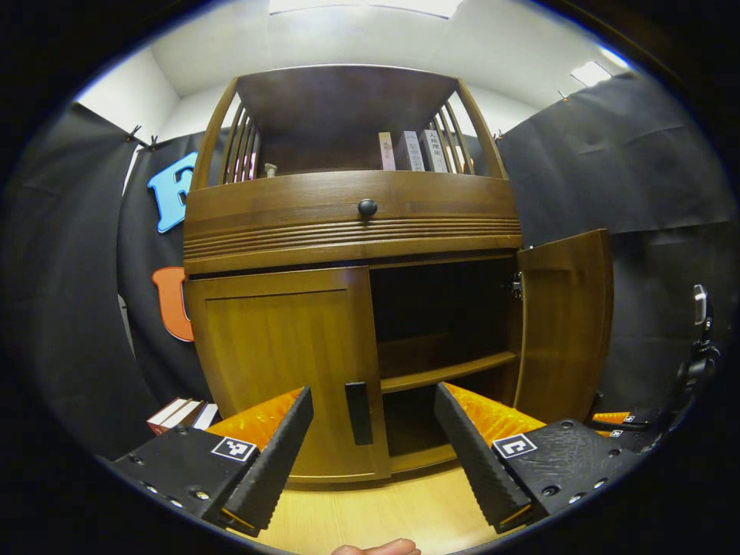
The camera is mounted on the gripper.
- At what distance from the camera does the point at (x=323, y=191) appear? Give it in cm. Leave out the unit.
= 32.1
- how far between the point at (x=541, y=253) and the point at (x=425, y=116)
Give it in cm. Leave out the unit.
= 60.4
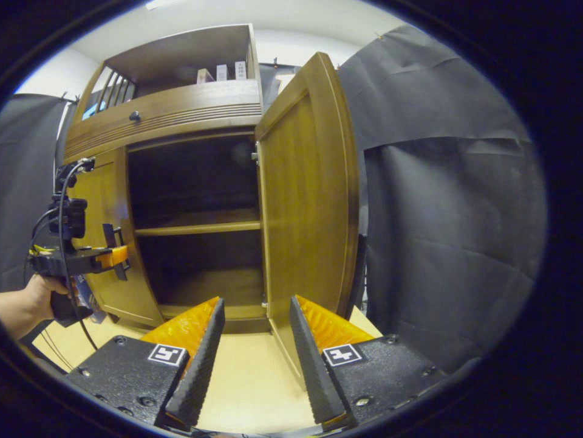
- At what distance from the camera does the point at (x=407, y=162) appear? Give it in cm. Leave out the unit.
= 62.9
- how far between the point at (x=248, y=95) and the point at (x=244, y=269)
Give it in cm. Leave out the unit.
= 70.2
